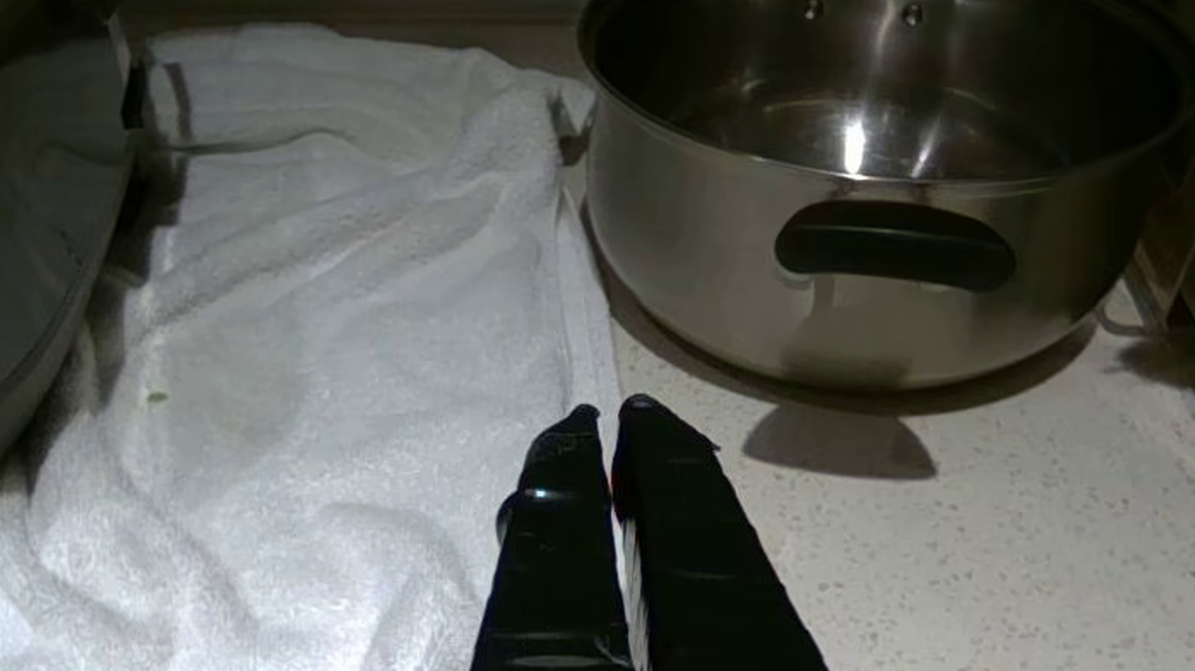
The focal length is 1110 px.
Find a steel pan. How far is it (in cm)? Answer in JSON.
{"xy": [887, 141], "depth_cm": 56.2}
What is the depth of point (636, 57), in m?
0.525
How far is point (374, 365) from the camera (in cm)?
48.4
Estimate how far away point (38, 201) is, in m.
0.399
